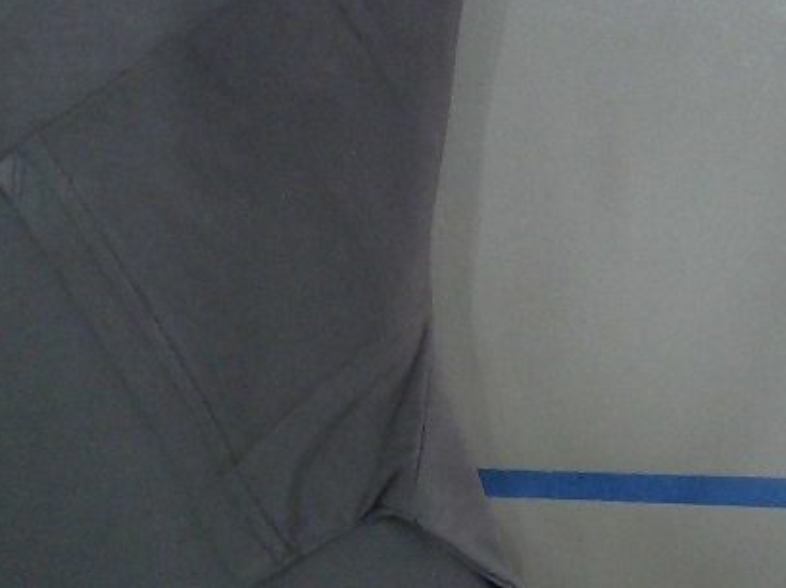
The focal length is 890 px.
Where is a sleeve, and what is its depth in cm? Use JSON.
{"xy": [229, 204], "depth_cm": 30.9}
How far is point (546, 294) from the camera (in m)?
0.300
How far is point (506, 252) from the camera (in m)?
0.302
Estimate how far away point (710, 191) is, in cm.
29.4
